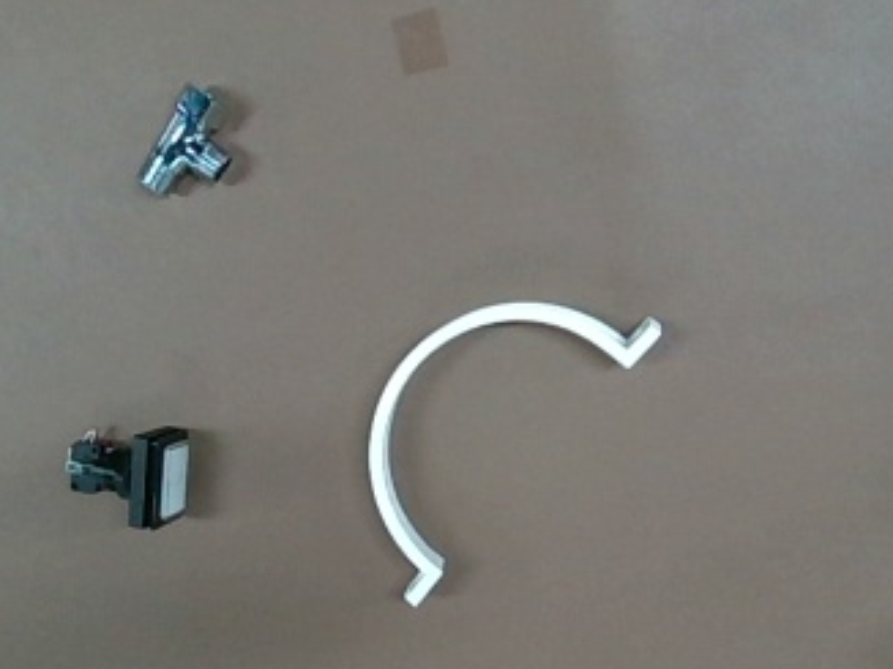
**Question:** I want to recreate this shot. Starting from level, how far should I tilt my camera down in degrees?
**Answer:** About 83°

